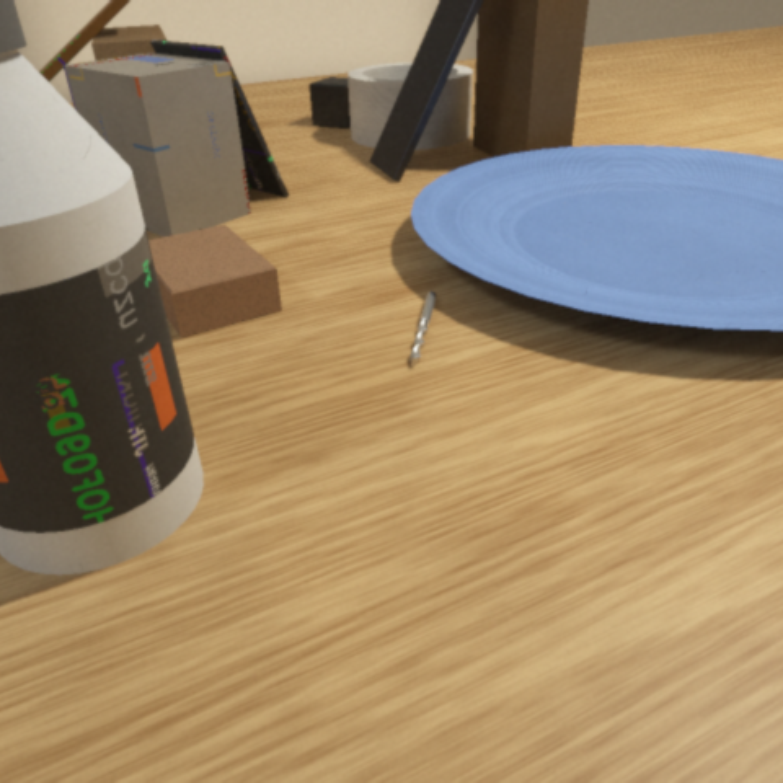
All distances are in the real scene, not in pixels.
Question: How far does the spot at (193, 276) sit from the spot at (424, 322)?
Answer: 0.097 meters

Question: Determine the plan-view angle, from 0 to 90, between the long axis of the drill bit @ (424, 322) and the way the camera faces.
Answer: 10 degrees

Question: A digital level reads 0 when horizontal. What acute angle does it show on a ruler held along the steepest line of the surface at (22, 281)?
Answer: 90 degrees

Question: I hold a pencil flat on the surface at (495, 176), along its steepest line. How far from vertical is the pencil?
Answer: 76 degrees

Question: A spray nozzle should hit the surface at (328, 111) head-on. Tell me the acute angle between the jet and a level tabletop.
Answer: 0 degrees

